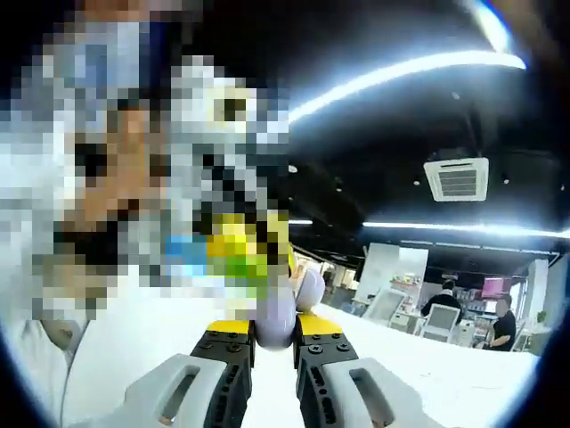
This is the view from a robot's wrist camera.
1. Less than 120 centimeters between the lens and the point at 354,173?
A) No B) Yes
A
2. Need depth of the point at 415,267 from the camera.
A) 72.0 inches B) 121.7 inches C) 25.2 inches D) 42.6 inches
B
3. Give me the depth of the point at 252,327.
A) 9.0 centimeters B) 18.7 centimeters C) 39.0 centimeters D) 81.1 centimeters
A
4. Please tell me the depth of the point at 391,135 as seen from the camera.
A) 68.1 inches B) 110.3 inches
A
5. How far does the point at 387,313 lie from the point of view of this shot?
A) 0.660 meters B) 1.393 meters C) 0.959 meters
B
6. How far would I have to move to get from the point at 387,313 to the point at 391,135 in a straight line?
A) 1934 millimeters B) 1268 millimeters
A
